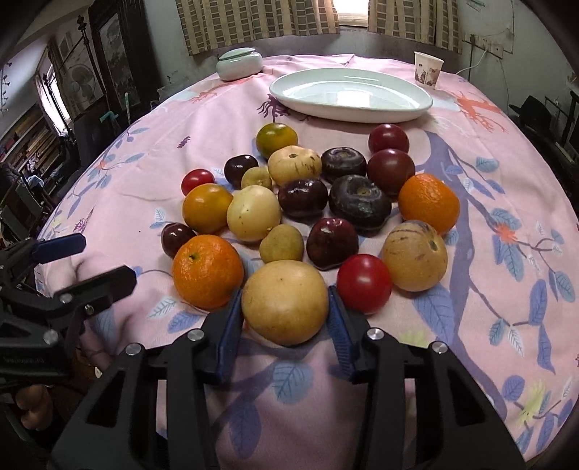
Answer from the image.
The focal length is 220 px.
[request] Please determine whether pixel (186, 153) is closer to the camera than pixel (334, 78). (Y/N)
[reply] Y
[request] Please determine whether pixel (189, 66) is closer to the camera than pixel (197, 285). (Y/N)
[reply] N
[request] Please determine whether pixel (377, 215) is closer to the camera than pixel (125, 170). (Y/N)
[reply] Y
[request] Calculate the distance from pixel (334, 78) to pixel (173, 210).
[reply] 38.1 cm
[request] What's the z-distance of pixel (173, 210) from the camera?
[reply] 19.3 cm
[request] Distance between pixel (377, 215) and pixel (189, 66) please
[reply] 169.1 cm
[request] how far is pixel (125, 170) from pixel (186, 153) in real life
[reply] 12.5 cm
